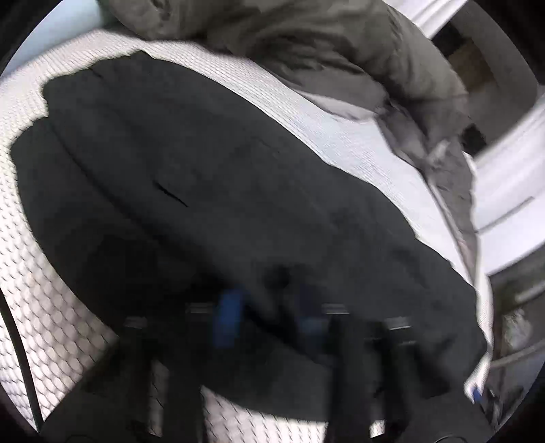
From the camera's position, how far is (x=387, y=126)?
40.4 centimetres

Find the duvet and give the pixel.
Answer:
[307,44]

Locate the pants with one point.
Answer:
[204,170]
